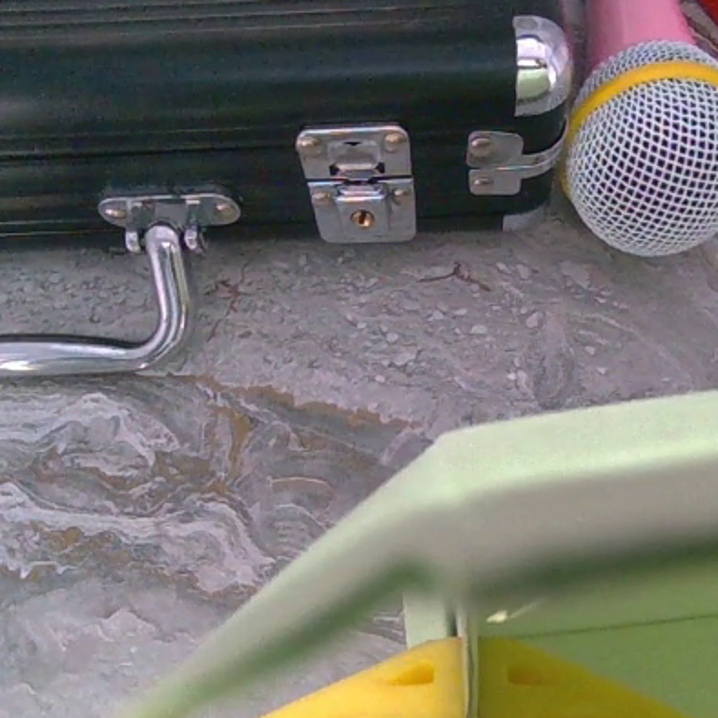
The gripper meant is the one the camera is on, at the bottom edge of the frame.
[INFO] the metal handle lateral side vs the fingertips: left
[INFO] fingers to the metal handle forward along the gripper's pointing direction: 11 centimeters
